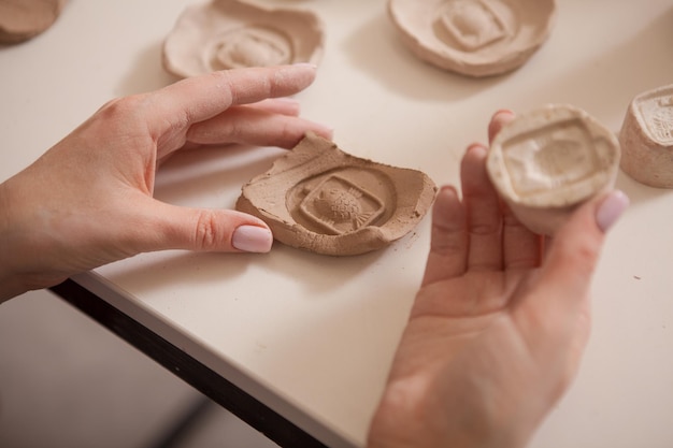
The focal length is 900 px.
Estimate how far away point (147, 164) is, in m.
0.362
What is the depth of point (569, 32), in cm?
44.5
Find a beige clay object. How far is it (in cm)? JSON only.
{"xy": [335, 199], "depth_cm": 37.3}
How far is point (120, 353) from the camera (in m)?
0.472
